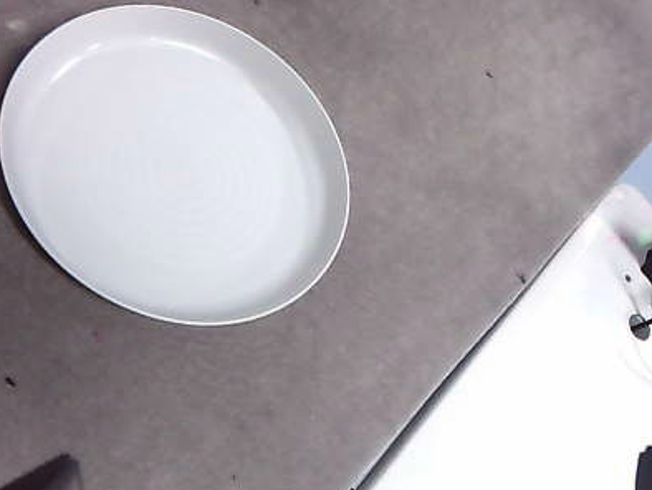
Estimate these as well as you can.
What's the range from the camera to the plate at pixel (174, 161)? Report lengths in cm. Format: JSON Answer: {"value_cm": 41.4}
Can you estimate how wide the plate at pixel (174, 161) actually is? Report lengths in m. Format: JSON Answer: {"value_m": 0.189}
